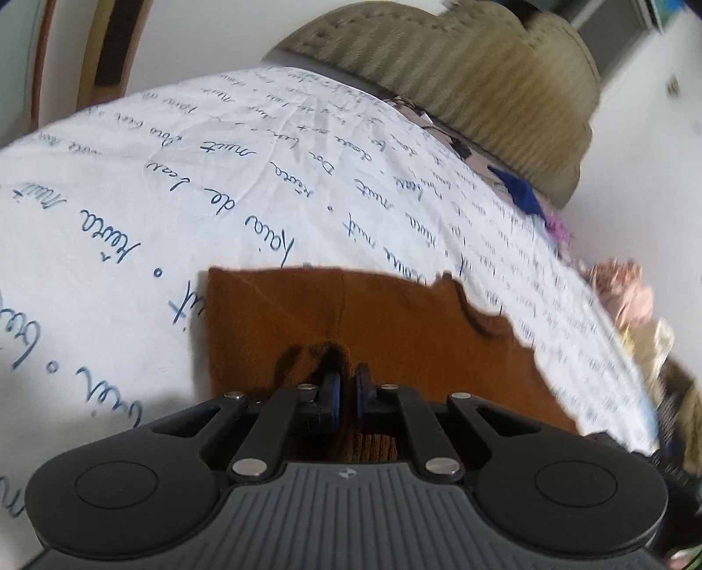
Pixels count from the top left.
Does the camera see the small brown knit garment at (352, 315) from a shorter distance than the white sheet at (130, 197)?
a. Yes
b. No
b

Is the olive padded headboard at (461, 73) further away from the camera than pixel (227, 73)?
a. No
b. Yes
b

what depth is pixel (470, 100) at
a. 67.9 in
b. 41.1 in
b

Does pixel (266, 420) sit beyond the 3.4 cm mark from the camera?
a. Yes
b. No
a

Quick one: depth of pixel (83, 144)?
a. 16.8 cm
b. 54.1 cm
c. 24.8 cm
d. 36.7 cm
a

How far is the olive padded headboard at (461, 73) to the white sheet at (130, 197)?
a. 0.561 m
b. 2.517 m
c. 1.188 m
c

